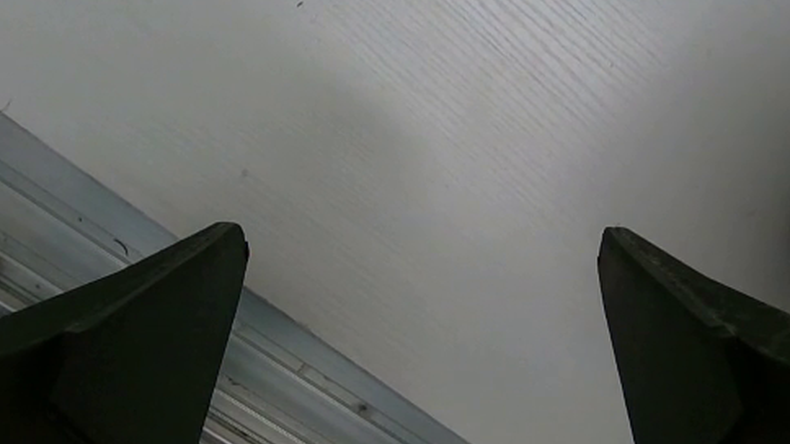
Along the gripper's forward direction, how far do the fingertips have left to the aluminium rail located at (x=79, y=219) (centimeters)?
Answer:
9.7
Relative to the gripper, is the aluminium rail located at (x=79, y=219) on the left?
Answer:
yes
